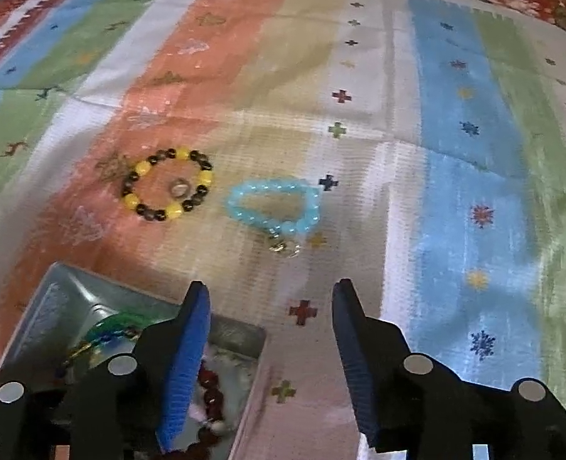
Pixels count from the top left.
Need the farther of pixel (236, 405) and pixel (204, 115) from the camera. Pixel (204, 115).
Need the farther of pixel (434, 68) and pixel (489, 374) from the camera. Pixel (434, 68).
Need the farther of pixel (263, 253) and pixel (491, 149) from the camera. Pixel (491, 149).
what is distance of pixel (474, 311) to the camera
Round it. 26 cm.
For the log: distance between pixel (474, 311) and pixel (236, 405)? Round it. 18 cm.
